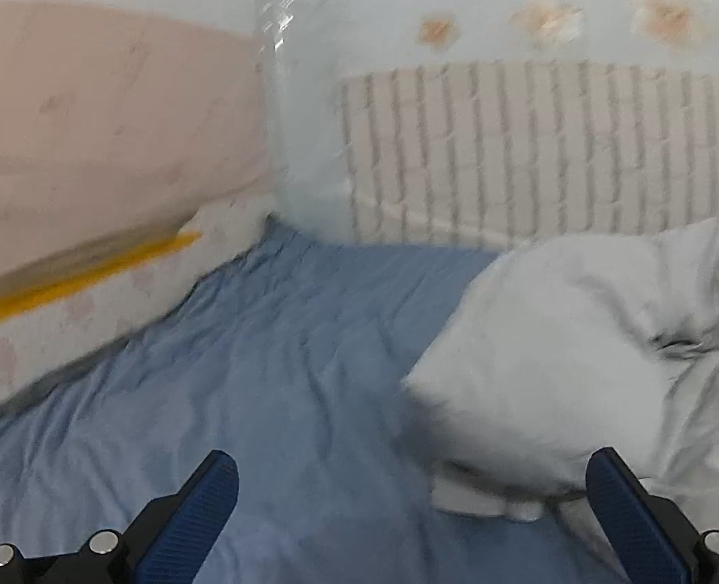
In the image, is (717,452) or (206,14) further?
(206,14)

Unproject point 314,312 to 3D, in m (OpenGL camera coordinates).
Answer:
(-0.094, -0.041, -0.880)

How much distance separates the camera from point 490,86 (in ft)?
3.65

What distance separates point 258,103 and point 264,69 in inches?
5.39

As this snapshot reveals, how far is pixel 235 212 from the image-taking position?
119.3 cm

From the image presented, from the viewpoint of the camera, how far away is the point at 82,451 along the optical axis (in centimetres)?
46.0

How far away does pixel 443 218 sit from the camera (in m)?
1.28

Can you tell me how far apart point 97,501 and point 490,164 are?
1220mm

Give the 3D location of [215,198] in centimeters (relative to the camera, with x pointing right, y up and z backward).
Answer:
(-39.9, 26.3, -111.0)

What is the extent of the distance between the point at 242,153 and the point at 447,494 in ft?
3.73

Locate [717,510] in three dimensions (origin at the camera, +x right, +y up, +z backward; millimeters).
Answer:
(211, -125, -158)

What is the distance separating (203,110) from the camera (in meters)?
1.03

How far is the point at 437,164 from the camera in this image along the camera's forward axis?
1242 mm

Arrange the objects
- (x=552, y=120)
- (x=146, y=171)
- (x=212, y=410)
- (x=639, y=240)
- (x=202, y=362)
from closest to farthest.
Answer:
(x=639, y=240), (x=212, y=410), (x=202, y=362), (x=146, y=171), (x=552, y=120)

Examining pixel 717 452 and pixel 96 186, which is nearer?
pixel 717 452

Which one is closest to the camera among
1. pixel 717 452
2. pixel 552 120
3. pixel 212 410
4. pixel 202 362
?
pixel 717 452

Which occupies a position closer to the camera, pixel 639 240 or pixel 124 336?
pixel 639 240

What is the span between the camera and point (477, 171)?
1.20m

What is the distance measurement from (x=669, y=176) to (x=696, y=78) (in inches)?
13.64

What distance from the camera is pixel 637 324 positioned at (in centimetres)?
31.9

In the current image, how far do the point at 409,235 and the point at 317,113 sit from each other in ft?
1.68

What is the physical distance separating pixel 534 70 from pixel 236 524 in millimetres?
1279

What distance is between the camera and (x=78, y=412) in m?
0.55
